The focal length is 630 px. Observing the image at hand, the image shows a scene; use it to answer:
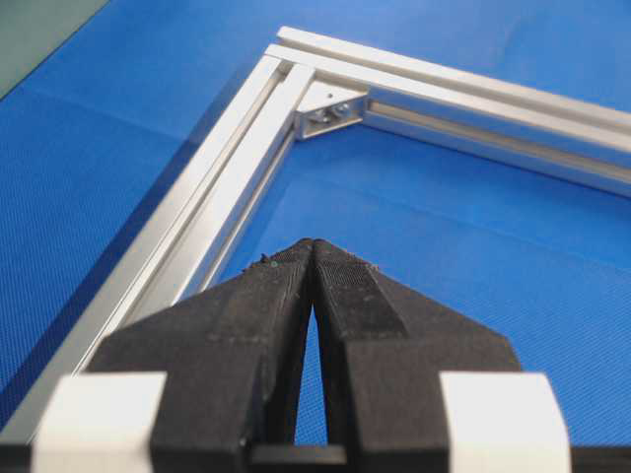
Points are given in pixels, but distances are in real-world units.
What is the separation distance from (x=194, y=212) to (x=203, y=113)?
10.3 cm

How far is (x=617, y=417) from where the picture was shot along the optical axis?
0.808 ft

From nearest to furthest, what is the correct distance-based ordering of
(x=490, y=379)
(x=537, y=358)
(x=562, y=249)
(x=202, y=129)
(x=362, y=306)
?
(x=490, y=379)
(x=362, y=306)
(x=537, y=358)
(x=562, y=249)
(x=202, y=129)

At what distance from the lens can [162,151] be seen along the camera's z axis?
329 millimetres

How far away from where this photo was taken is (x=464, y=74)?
33.5 centimetres

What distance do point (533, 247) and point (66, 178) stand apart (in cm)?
23.2

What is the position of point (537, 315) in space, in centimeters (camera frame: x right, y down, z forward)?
(10.3, 3.7, 27.6)

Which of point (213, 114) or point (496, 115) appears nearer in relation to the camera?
point (496, 115)

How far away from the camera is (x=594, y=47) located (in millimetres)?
416

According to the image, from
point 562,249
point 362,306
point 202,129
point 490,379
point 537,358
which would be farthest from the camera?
point 202,129

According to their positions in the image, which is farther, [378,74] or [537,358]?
[378,74]

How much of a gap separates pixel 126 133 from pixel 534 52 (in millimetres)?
264

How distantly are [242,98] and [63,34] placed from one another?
0.490 feet

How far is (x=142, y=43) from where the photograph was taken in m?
0.390

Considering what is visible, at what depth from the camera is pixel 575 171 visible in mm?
327

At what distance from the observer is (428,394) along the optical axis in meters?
0.067

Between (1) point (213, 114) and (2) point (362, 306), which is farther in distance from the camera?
(1) point (213, 114)

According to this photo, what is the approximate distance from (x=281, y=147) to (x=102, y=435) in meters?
0.268

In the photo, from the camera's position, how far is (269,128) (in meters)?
0.298

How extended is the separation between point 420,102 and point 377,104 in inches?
1.04

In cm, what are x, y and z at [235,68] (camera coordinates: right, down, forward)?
(-4.2, -9.9, 37.9)

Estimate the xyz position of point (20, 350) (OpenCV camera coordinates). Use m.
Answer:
(-0.114, 0.047, 0.251)

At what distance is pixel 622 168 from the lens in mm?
321
